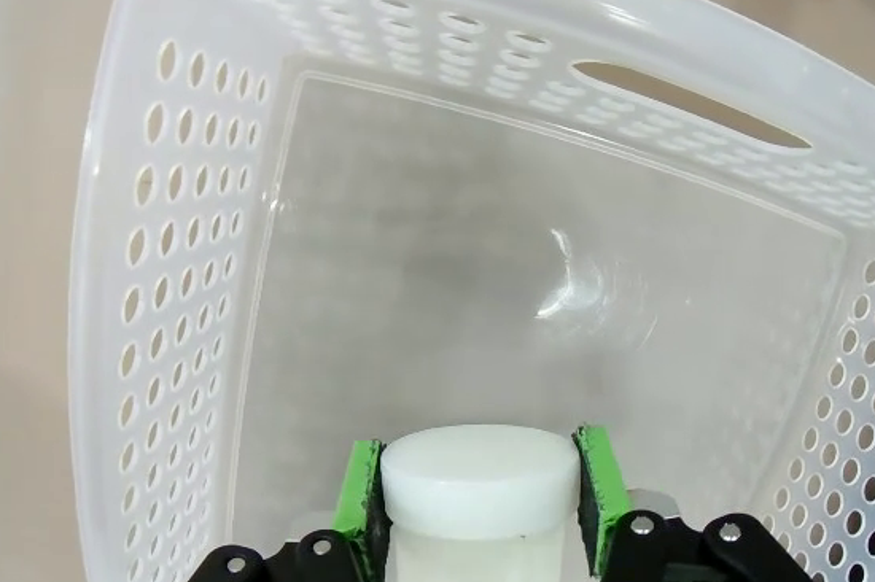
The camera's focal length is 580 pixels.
Check the length of the white cap seen at (458, 482).
(1) 28 mm
(2) 139 mm
(3) 48 mm
(4) 82 mm
(3)
Compute the depth of the white cap seen at (458, 482) in camera coordinates.
(1) 81 mm
(2) 329 mm
(3) 207 mm
(4) 130 mm
(4)
